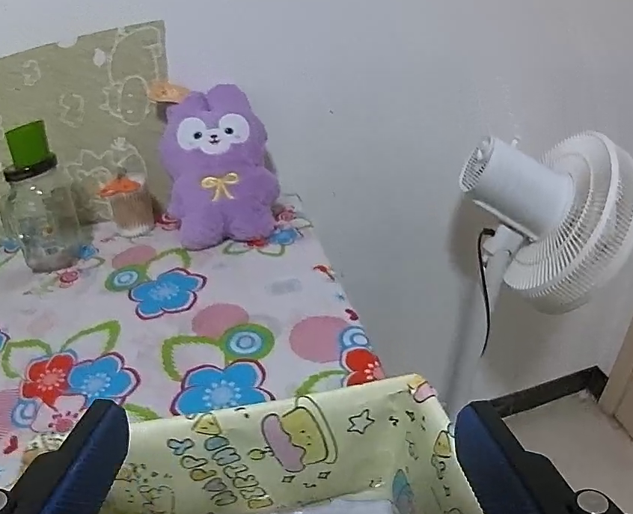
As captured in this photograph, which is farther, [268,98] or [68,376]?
[268,98]

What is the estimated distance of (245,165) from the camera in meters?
0.558

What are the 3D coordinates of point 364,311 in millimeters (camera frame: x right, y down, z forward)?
(89, 102, 858)

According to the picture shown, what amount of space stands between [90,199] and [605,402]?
4.649 feet

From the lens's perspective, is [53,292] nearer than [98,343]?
No

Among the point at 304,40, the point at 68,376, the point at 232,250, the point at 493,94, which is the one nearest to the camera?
the point at 68,376

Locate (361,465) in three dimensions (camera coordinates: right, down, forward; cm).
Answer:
(2.5, 11.0, 22.6)

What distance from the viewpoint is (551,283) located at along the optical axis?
58.5cm

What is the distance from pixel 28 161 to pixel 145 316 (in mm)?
250

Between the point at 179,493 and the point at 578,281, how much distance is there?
55.3 centimetres

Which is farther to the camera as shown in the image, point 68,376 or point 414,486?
point 68,376

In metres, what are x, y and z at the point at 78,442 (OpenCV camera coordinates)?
(-0.050, 0.039, 0.082)

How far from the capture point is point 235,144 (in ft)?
1.828

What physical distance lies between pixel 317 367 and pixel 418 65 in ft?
1.695

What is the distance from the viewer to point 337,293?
463 millimetres

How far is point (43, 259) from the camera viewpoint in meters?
0.514

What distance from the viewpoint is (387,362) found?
0.933 meters

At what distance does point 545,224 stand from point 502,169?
0.109 m

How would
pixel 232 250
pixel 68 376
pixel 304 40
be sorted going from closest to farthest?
pixel 68 376, pixel 232 250, pixel 304 40

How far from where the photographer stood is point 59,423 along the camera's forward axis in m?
0.309

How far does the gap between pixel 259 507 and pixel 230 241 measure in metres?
0.388

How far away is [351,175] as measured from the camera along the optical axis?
0.728 metres

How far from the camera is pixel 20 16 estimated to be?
1.604 ft
